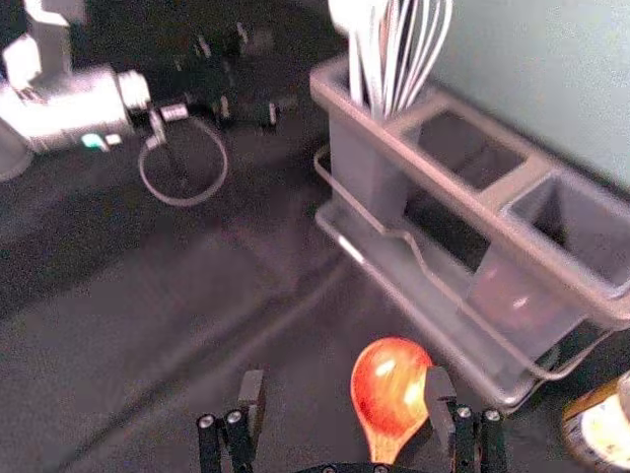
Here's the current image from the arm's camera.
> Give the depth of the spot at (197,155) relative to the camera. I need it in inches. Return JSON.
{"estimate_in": 18}
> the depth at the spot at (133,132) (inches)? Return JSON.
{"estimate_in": 14}
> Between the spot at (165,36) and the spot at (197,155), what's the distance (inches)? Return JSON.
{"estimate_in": 12}
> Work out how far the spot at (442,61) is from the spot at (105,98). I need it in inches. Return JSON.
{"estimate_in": 24}
